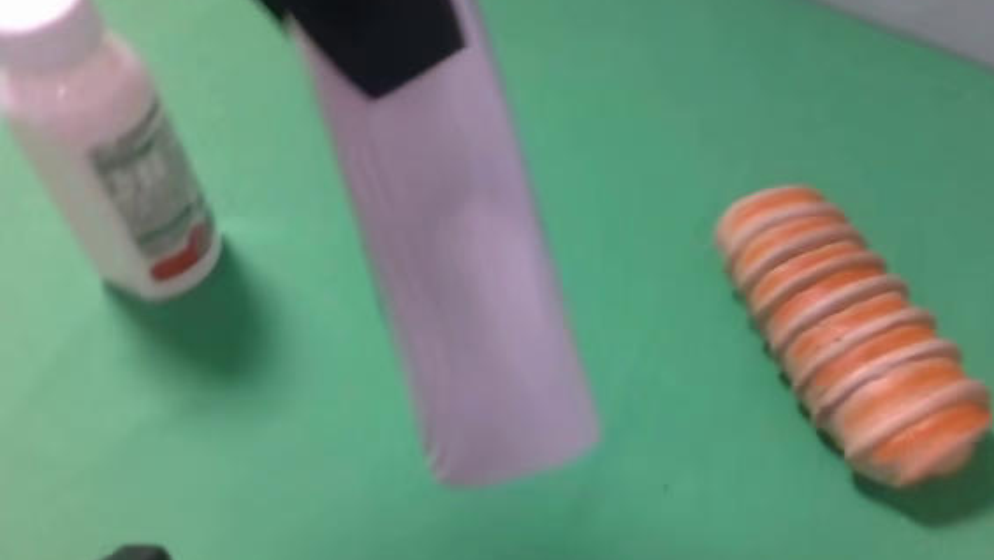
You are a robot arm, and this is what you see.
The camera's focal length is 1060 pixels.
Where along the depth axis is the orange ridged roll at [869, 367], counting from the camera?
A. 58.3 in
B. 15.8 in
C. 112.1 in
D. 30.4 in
B
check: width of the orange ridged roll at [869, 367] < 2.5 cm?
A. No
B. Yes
A
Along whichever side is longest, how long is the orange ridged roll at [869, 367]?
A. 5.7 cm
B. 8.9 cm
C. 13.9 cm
C
